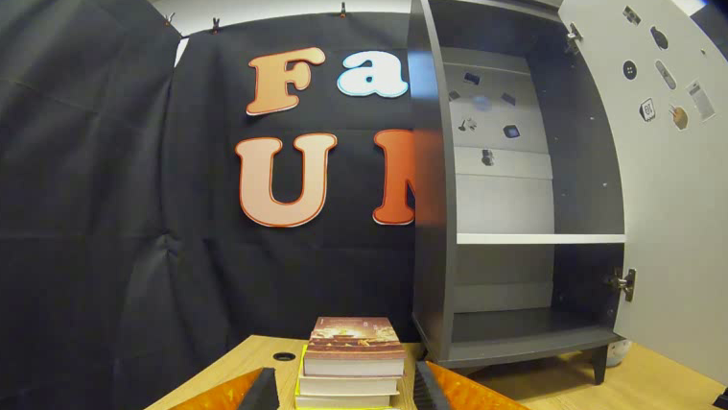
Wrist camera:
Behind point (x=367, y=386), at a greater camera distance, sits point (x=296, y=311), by 34.3 centimetres.
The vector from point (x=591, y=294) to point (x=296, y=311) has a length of 73.7 centimetres.
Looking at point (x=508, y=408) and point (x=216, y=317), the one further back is point (x=216, y=317).
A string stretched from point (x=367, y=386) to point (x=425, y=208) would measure 39.0 centimetres.
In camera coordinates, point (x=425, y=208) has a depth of 59.3 centimetres.
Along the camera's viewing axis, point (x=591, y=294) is 47.9 centimetres out.
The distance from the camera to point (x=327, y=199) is 81.3 centimetres.
